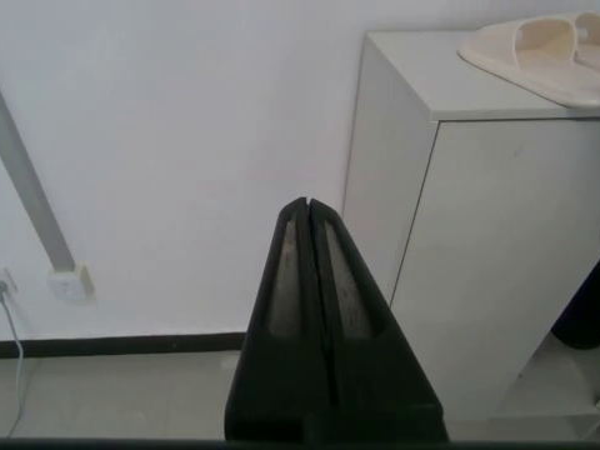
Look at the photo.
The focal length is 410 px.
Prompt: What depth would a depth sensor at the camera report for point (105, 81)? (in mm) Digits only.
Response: 573

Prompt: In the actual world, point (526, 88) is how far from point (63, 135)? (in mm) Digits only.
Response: 618

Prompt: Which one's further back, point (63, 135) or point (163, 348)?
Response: point (163, 348)

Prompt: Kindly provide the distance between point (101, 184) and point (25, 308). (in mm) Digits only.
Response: 401

